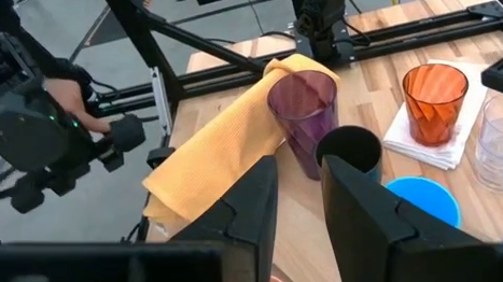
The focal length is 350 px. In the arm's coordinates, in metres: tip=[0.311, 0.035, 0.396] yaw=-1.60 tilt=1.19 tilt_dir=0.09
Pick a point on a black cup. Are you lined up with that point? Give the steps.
Black cup: at (351, 142)
Going straight down, the gripper lands: below the image
Offset right in the image ≈ 0.022 m
Offset up in the image ≈ 0.221 m
Image right, in the arm's axes = (cos(yaw), sin(yaw)) = (cos(-1.60), sin(-1.60)) = (-0.029, -1.000)
Image up, in the arm's axes = (-sin(yaw), cos(yaw)) = (1.000, -0.029)
Move = offset right × image right + offset up × image up = 0.022 × (-0.029, -1.000) + 0.221 × (1.000, -0.029) = (0.220, -0.028) m
New position = tip + move = (0.311, 0.035) + (0.220, -0.028) = (0.531, 0.007) m
Distance to move = √(0.220² + (-0.028)²) = 0.222 m
Lined up (within 0.02 m)? 0.222 ≥ 0.02, so no
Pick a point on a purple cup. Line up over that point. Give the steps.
Purple cup: at (301, 99)
Going straight down, the gripper lands: below the image
Offset right in the image ≈ -0.039 m
Offset up in the image ≈ 0.325 m
Image right, in the arm's axes = (cos(yaw), sin(yaw)) = (cos(-1.60), sin(-1.60)) = (-0.029, -1.000)
Image up, in the arm's axes = (-sin(yaw), cos(yaw)) = (1.000, -0.029)
Move = offset right × image right + offset up × image up = -0.039 × (-0.029, -1.000) + 0.325 × (1.000, -0.029) = (0.326, 0.030) m
New position = tip + move = (0.311, 0.035) + (0.326, 0.030) = (0.637, 0.065) m
Distance to move = √(0.326² + 0.030²) = 0.327 m
Lined up before the move (within 0.02 m)? 0.327 ≥ 0.02, so no
